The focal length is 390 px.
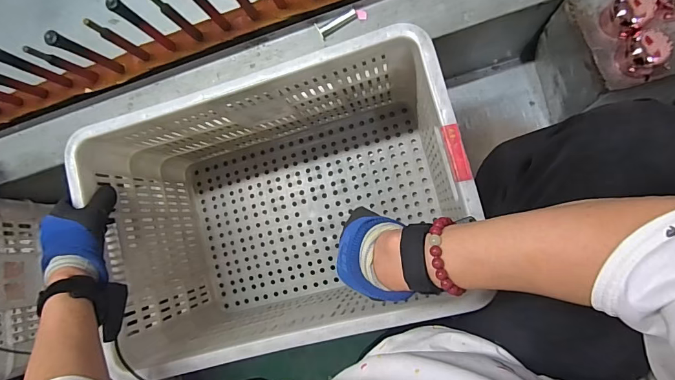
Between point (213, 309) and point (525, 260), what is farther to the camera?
point (213, 309)

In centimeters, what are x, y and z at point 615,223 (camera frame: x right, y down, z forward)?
(19.1, 2.3, 26.4)

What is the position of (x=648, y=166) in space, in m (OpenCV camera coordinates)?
(0.230, -0.017, 0.283)

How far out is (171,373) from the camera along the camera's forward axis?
50.3 cm

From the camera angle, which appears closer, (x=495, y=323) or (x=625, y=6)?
(x=495, y=323)

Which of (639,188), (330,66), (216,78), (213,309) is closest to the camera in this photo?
(639,188)

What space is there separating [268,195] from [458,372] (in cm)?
54.2

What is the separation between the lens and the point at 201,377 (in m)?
1.334

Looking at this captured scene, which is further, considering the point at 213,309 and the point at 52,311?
the point at 213,309

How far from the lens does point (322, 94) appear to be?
0.611 metres

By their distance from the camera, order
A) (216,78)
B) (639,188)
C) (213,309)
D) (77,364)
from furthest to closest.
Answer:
(213,309) > (216,78) > (77,364) > (639,188)

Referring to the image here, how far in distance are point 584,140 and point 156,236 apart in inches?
25.39

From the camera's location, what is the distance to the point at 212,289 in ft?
2.593

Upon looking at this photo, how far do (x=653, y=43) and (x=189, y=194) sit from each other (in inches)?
32.42

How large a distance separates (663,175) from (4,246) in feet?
3.095

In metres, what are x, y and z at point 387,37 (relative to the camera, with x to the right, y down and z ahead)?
(0.063, -0.192, 0.488)

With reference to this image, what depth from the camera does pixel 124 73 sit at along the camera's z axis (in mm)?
672

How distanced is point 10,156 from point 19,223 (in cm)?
13.2

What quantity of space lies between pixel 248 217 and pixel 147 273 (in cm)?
22.5

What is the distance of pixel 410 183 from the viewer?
0.754 metres

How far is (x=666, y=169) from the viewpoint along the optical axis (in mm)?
279

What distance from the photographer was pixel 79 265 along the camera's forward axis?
1.556ft

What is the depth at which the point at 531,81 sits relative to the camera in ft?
2.415
